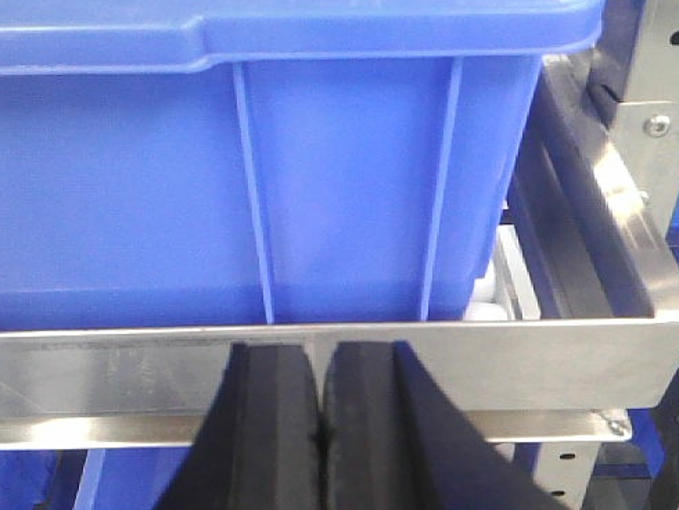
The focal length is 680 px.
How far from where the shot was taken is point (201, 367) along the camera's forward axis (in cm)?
30.8

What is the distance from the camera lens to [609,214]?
0.341 m

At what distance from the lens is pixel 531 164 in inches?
17.14

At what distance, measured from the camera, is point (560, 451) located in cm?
52.8

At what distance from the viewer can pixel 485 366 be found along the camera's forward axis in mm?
314

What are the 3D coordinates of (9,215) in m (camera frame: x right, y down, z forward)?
(-0.124, -0.015, 0.255)

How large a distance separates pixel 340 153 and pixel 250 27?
0.205ft

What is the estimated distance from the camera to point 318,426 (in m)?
0.094

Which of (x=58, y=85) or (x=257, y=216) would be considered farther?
(x=257, y=216)

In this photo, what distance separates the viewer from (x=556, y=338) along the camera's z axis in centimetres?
30.1

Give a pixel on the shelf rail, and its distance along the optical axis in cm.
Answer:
[86,361], 30.3 cm

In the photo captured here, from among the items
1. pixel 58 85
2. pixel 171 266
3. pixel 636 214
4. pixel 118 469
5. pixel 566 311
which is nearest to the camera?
pixel 58 85

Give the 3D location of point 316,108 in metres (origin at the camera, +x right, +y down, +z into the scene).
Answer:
(-0.007, -0.048, 0.221)

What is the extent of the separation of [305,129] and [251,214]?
4.5cm

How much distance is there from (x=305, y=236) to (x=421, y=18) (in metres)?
0.106

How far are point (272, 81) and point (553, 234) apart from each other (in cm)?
25.0

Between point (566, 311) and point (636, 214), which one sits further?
point (566, 311)

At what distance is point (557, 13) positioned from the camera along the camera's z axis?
0.616 feet
